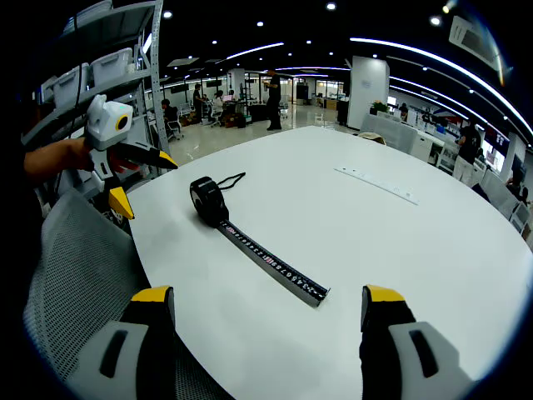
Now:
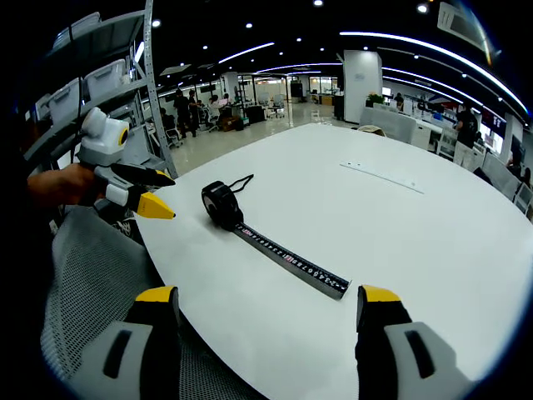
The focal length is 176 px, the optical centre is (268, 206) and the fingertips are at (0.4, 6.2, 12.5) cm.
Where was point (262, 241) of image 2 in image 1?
[245, 240]
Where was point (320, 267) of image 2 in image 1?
[299, 271]
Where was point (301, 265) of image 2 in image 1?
[280, 268]
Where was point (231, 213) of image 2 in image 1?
[217, 210]
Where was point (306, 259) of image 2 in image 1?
[285, 262]
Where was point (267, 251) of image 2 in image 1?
[248, 251]
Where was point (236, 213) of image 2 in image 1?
[221, 210]
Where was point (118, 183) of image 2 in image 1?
[100, 172]
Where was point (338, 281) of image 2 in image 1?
[316, 288]
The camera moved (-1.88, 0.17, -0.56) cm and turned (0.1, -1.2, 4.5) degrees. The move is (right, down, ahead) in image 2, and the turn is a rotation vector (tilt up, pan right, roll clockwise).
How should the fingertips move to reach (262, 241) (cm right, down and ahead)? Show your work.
Same point in image 1: (245, 240)
Lens distortion: small
Corrected for the turn = (245, 240) rotated by (-0.1, 1.2, -4.5) degrees = (251, 242)
Parallax in x = 251 − 262 = -11 px
Pixels from centre = 251 − 268 = -17 px
Depth = (focal length × move right − pixels from centre × move ahead) ÷ parallax = (176 × (-1.88) − (-17) × (-0.56)) ÷ (-11) = (-330.88 − 9.52) ÷ (-11) = -340.4 ÷ (-11) = 30.9 cm
Right of the camera = (x − centre x) × depth ÷ focal length = (262 − 268) × 30.9 ÷ 176 = -1.1 cm
Down from the camera = (y − centre y) × depth ÷ focal length = (241 − 206) × 30.9 ÷ 176 = 6.1 cm
From the fingertips = (right, down, depth) − fingertips = (-1.1, 6.1, 30.9) − (0.4, 6.2, 12.5) = (-1.5, -0.1, 18.4) cm
Between the fingers? no
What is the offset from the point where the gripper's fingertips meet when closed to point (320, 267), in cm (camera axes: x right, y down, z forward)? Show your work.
Same point in image 1: (299, 271)
Lens distortion: too large to triangulate
Depth by eye ≈ 24.3 cm
Right of the camera ≈ 7.6 cm
Down from the camera ≈ 9.0 cm
From the fingertips = (right, down, depth) − fingertips = (7.6, 9.0, 24.3) − (0.4, 6.2, 12.5) = (7.2, 2.8, 11.8) cm
Between the fingers? no
